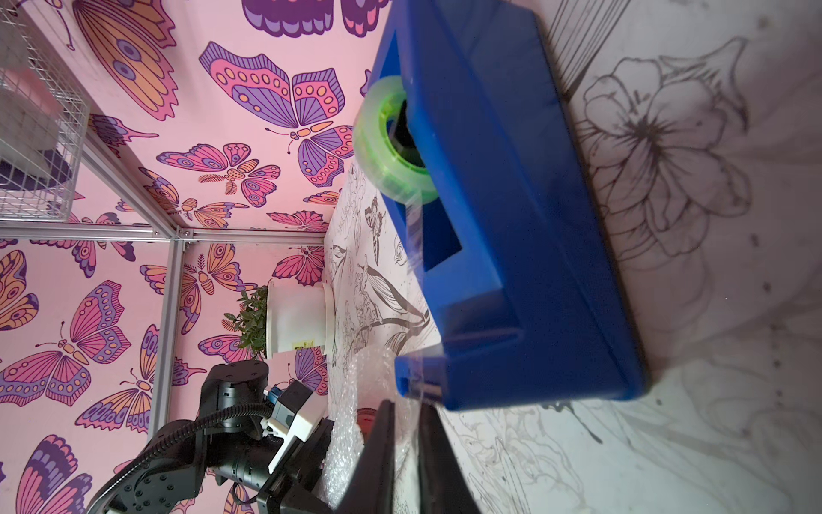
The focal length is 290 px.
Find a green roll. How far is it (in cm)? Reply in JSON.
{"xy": [403, 180], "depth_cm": 12.0}
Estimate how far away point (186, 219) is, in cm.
74.8
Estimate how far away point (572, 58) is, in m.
0.12
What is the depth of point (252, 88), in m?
0.40
